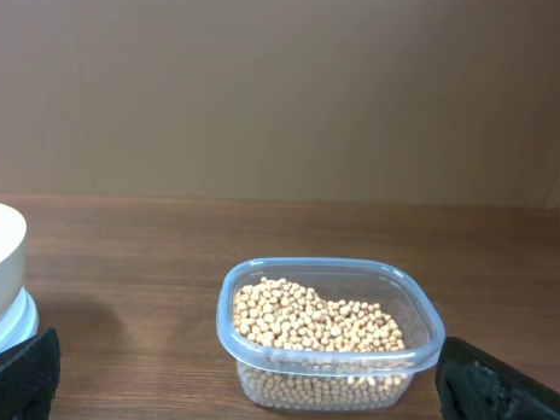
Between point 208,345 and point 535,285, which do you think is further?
point 535,285

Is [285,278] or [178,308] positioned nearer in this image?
[285,278]

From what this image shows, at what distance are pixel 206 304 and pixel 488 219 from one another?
0.47 meters

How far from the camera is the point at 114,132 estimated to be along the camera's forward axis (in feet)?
1.88

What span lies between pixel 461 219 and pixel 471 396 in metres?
0.59

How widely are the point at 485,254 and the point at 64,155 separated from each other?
62.1 centimetres

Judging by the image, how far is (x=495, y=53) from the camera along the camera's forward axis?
22.62 inches

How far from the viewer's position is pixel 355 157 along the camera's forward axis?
62.4 centimetres

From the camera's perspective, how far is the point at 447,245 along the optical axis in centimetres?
54.5

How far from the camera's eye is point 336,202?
25.55 inches

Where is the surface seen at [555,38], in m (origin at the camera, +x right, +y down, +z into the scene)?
(0.382, -0.239, 0.573)

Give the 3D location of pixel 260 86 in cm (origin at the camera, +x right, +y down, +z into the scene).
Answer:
(-3.0, -17.8, 56.4)

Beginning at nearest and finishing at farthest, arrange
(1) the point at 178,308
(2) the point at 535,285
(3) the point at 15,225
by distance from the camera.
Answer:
(3) the point at 15,225, (1) the point at 178,308, (2) the point at 535,285

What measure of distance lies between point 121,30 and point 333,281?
0.43 m

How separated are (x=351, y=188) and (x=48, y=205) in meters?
0.47

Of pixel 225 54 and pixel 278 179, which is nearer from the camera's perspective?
pixel 225 54

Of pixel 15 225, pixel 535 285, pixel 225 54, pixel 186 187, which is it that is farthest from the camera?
pixel 186 187

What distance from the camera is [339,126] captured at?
600mm

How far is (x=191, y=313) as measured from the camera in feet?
1.25

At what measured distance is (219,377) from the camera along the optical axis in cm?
31.4

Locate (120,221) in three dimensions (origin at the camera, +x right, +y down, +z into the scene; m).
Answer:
(-0.227, 0.016, 0.538)

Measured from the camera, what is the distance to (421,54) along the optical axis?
1.859ft

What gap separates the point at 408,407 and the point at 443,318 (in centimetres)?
12.7
